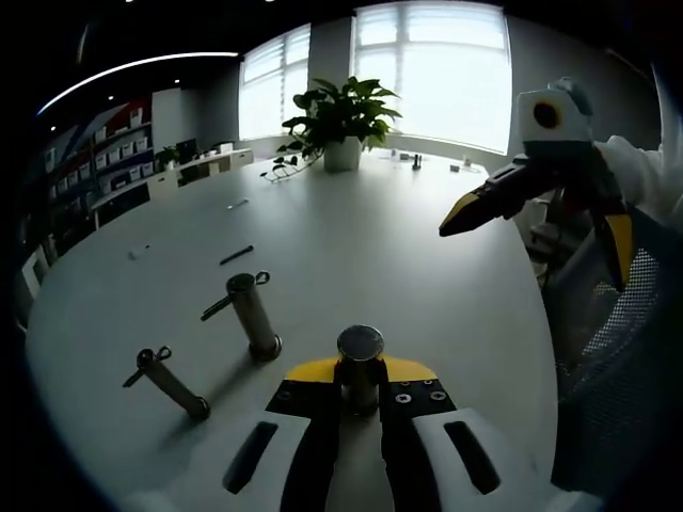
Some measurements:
Question: Find out if the spot at pixel x=218, y=330 is farther than 16 inches from the camera
Reply YES or NO.
Answer: NO

Question: Range to the spot at pixel x=211, y=222? In inches, please.
Answer: 14.4 inches

Question: Which of these two is further from the camera: the spot at pixel x=392, y=93, the spot at pixel x=510, y=379?
Answer: the spot at pixel x=392, y=93

Question: Check the photo: how much farther is the spot at pixel x=539, y=218 than the spot at pixel x=204, y=377? In inches, please.
Answer: 61.6 inches

Question: The spot at pixel x=348, y=258: more than 7.3 inches from the lens or not? Reply YES or NO.
Answer: YES

Question: How far is the spot at pixel x=392, y=93 located from the spot at pixel x=218, y=330? In inches, please.
Answer: 31.4 inches

